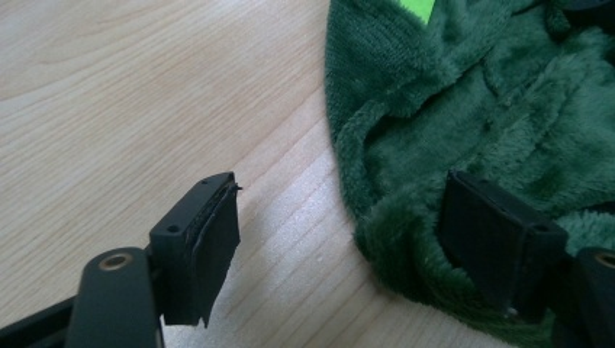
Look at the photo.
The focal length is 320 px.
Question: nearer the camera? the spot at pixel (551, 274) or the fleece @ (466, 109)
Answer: That's the spot at pixel (551, 274).

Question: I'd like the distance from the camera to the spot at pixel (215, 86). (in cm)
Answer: I'd say 13.7 cm.

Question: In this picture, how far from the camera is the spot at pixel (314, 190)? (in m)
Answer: Depth: 0.121 m.

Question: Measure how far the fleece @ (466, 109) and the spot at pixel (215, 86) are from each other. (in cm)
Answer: Just about 10.4 cm.

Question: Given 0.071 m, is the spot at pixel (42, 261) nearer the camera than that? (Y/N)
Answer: N.

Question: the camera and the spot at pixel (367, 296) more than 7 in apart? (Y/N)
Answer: N.

